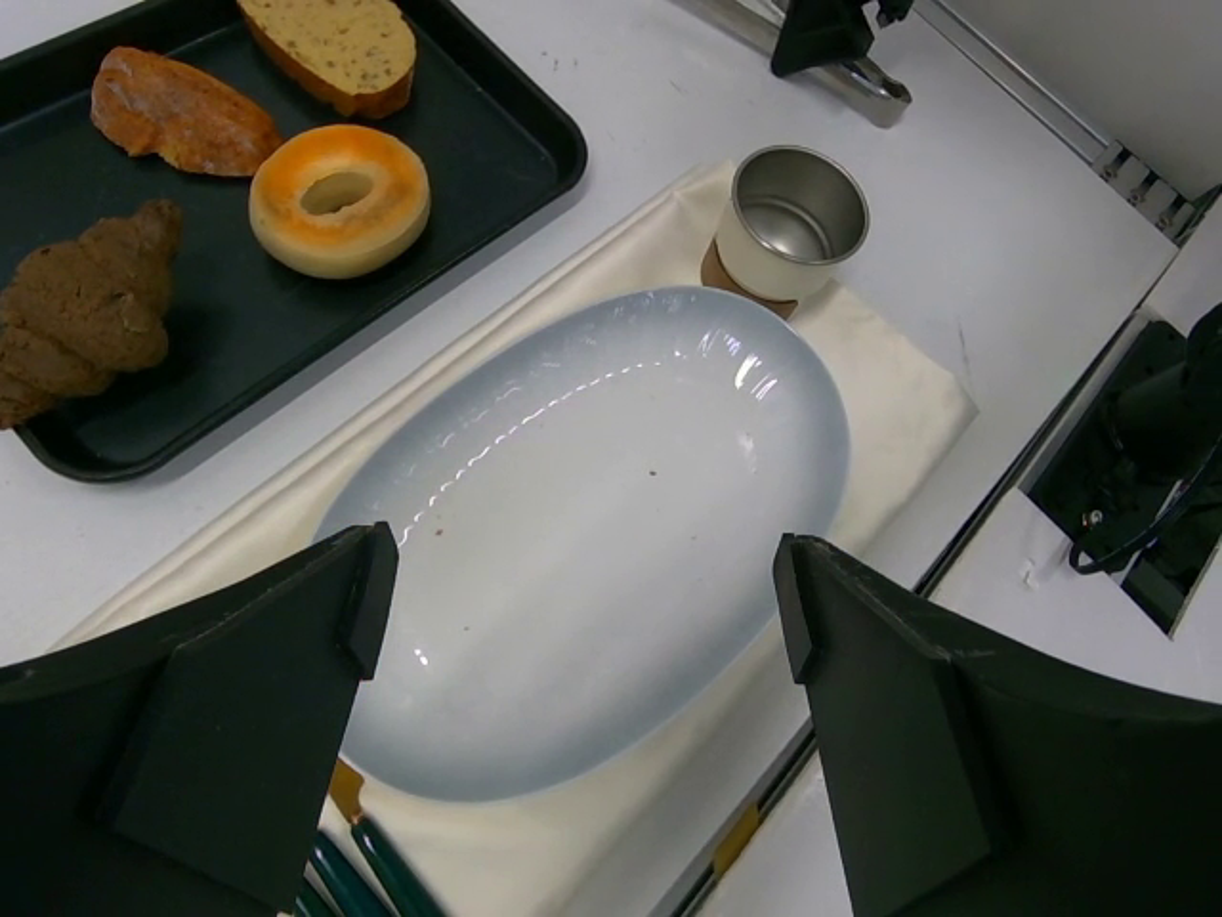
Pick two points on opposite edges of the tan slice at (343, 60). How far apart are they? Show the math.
True span ≈ 8.6 cm
Endpoints: (272, 60), (415, 60)
Span in pixels = 415 - 272 = 143 px
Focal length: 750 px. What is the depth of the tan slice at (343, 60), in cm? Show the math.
Depth = focal length · true span / span in pixels = 750 · 8.6 / 143 = 45.1 cm
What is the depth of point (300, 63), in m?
0.44
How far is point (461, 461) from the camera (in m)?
0.39
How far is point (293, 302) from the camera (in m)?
0.41
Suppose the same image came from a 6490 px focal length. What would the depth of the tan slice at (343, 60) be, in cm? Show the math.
Depth = focal length · true span / span in pixels = 6490 · 8.6 / 143 = 390.3 cm
